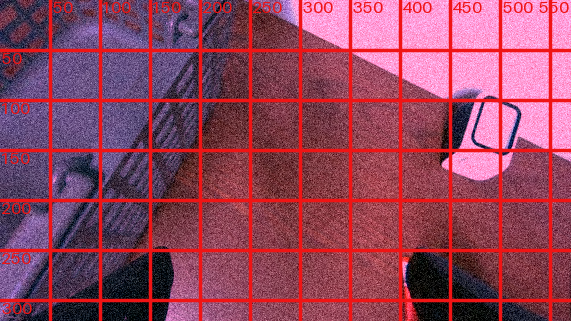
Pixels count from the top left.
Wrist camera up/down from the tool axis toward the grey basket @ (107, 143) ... Up
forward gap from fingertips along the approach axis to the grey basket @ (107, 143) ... 75 mm
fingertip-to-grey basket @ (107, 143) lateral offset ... Left 98 mm
